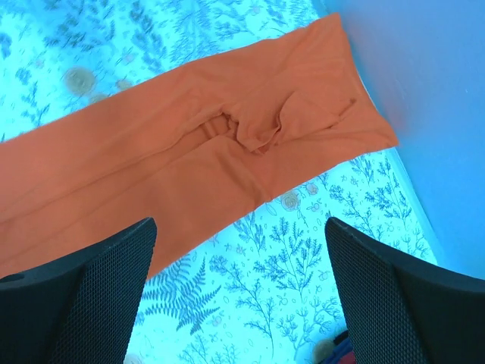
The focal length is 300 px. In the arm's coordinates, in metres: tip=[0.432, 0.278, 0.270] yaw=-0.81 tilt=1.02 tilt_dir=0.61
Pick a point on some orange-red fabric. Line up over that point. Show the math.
Orange-red fabric: pixel (191, 148)
Where the gripper would land: (198, 224)
Offset right in the image ~ -0.011 m
Offset up in the image ~ 0.102 m
Image right, in the arm's axes = (cos(yaw), sin(yaw)) = (cos(-0.81), sin(-0.81)) = (0.689, -0.724)
Image up, in the arm's axes = (-sin(yaw), cos(yaw)) = (0.724, 0.689)
Move = offset right * image right + offset up * image up = -0.011 * (0.689, -0.724) + 0.102 * (0.724, 0.689) = (0.066, 0.078) m
Goal = tip + move = (0.432, 0.278) + (0.066, 0.078) = (0.498, 0.356) m
Length of the move = sqrt(0.066**2 + 0.078**2) = 0.102 m
Lined up before moving (within 0.02 m)? 0.102 >= 0.02, so no
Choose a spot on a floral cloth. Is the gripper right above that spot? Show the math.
Floral cloth: pixel (251, 299)
Where the gripper would land: (198, 224)
Offset right in the image ~ 0.075 m
Offset up in the image ~ -0.100 m
Image right, in the arm's axes = (cos(yaw), sin(yaw)) = (cos(-0.81), sin(-0.81)) = (0.689, -0.724)
Image up, in the arm's axes = (-sin(yaw), cos(yaw)) = (0.724, 0.689)
Move = offset right * image right + offset up * image up = 0.075 * (0.689, -0.724) + (-0.100) * (0.724, 0.689) = (-0.021, -0.123) m
Goal = tip + move = (0.432, 0.278) + (-0.021, -0.123) = (0.411, 0.155) m
Length of the move = sqrt((-0.021)**2 + (-0.123)**2) = 0.125 m
Lined up (within 0.02 m)? 0.125 >= 0.02, so no
